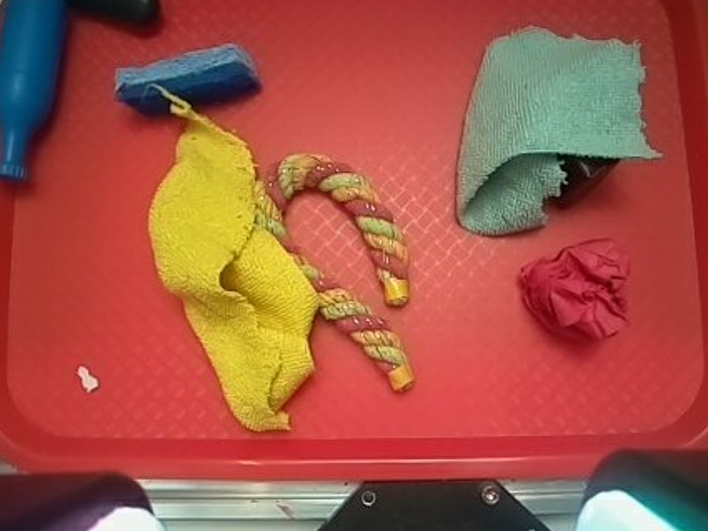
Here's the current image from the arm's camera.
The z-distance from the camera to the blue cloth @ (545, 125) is 27.7 centimetres.
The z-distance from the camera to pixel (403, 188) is 31.7 centimetres.
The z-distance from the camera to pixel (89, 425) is 29.9 centimetres.
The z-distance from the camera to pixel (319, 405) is 29.7 centimetres.
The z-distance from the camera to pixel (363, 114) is 32.5 centimetres.
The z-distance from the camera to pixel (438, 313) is 30.5 centimetres.
